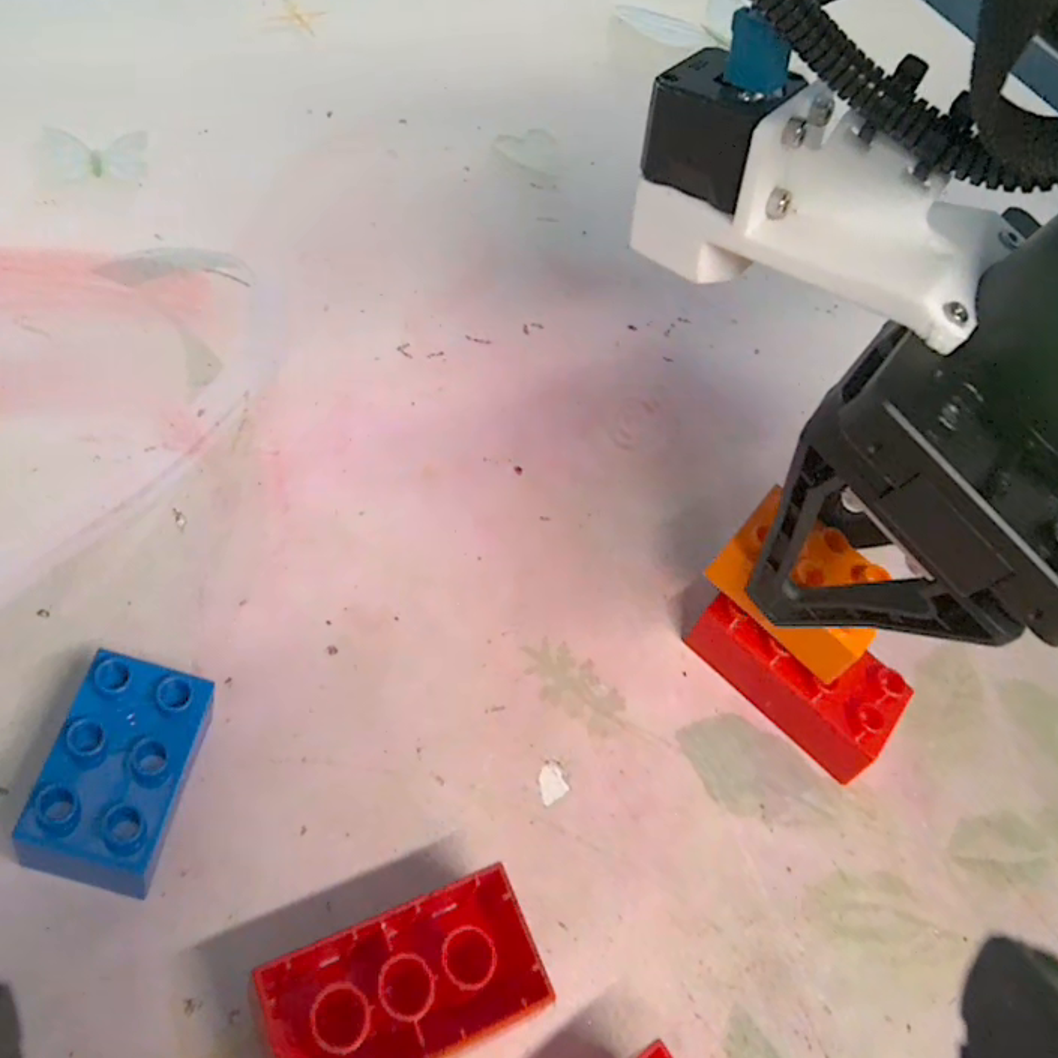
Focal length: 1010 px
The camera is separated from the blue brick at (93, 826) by 9 inches.
